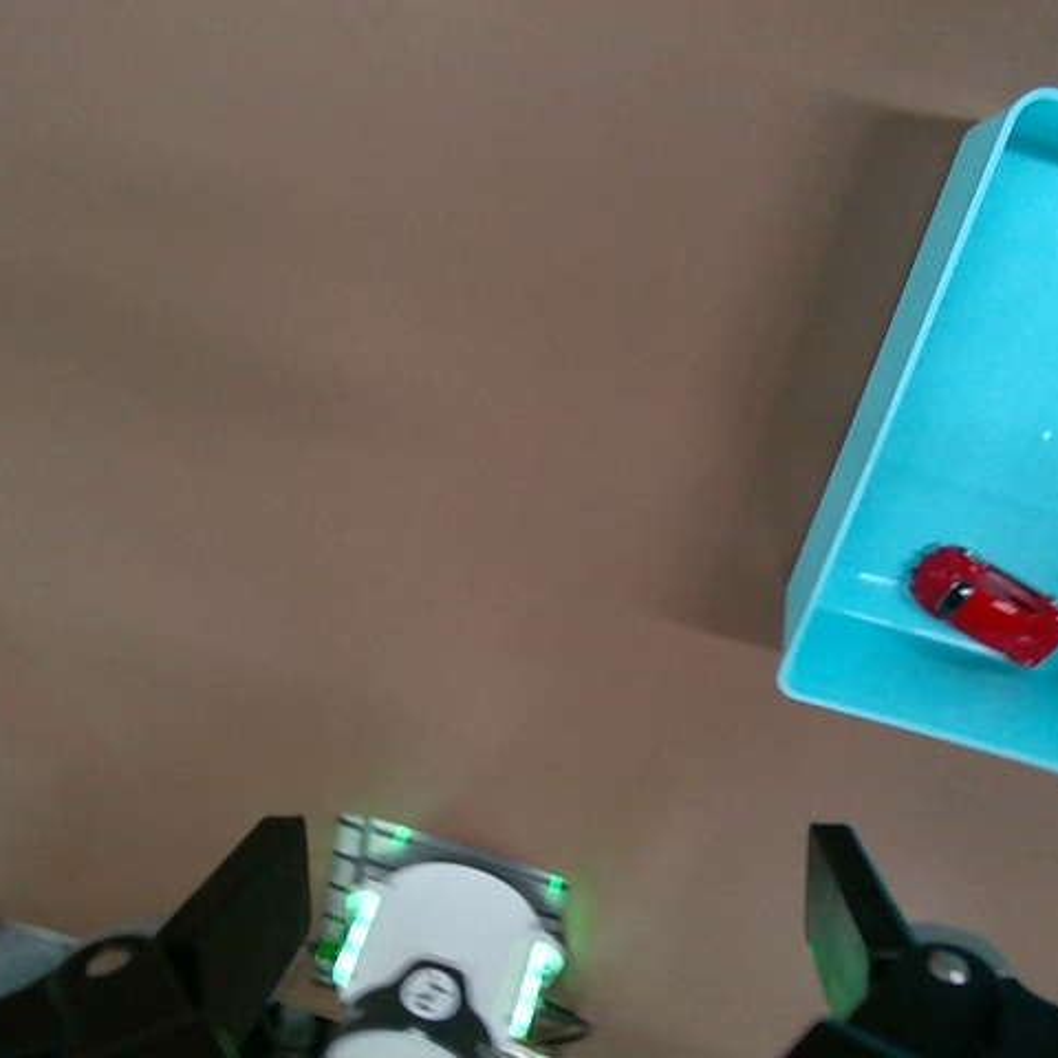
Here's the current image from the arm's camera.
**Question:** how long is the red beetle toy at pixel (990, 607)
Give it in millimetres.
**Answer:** 95 millimeters

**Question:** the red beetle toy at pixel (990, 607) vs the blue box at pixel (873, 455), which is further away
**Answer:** The red beetle toy

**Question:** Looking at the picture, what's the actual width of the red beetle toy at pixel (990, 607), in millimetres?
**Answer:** 42 millimeters

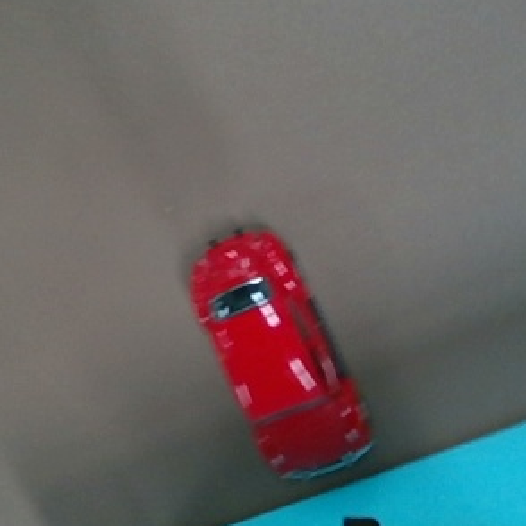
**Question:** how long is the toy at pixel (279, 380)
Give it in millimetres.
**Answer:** 95 millimeters

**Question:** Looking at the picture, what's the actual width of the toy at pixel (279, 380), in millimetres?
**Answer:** 40 millimeters

